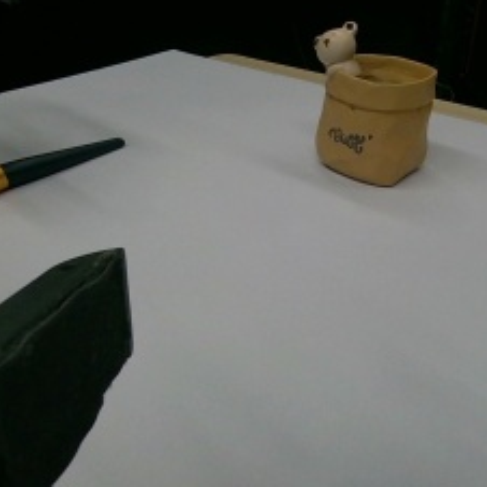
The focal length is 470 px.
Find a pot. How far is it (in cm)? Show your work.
Pixel: (376, 117)
Opposite edges: (322, 110), (427, 127)
Size in pixels = sqrt((427 - 322)^2 + (127 - 110)^2) = 106 px
True size ≈ 7.6 cm
Depth = focal length * true size / size in pixels = 470 * 7.6 / 106 = 33.7 cm
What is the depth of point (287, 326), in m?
0.231
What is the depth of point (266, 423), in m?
0.188
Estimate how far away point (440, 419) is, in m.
0.187
